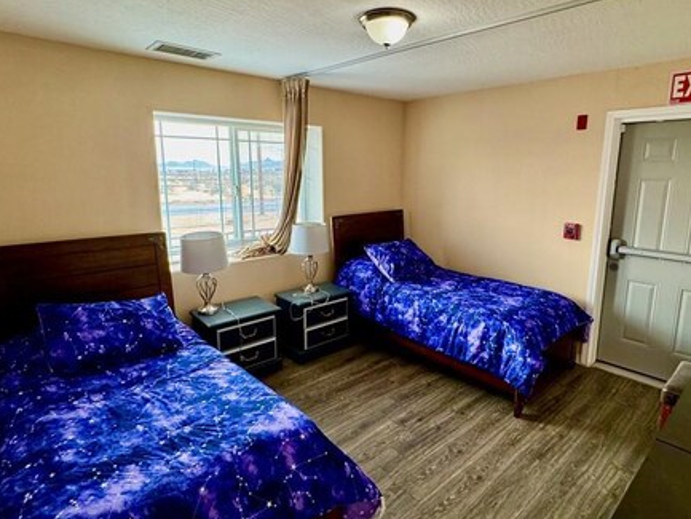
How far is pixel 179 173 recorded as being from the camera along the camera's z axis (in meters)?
3.20

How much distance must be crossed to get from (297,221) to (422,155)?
1.48 m

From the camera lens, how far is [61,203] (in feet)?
8.62

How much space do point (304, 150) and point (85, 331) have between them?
6.62 ft

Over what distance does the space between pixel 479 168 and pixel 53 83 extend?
3.18 metres

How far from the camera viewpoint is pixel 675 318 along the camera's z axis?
111 inches

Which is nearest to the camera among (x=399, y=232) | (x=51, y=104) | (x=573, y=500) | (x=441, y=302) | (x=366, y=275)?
(x=573, y=500)

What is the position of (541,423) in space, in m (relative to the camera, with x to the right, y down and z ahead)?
(1.24, 1.02, 2.56)

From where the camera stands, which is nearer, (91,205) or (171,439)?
(171,439)

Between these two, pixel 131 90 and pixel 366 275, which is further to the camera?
pixel 366 275

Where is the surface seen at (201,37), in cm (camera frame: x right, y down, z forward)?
(-79, -124, 232)

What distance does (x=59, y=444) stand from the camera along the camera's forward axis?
5.37 ft

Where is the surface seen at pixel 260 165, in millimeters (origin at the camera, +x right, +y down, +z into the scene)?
(-704, -815, 3578)

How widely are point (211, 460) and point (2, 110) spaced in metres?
2.24

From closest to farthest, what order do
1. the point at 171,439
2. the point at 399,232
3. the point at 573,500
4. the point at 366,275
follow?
the point at 171,439 → the point at 573,500 → the point at 366,275 → the point at 399,232

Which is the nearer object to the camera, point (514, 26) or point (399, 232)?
point (514, 26)

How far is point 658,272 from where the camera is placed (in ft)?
9.35

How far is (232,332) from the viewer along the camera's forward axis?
9.94 ft

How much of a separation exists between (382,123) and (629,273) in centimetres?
259

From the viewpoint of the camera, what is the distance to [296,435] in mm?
1661

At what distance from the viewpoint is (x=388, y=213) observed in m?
4.29

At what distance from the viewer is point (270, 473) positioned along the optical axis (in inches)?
60.7

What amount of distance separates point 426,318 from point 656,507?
6.99 feet
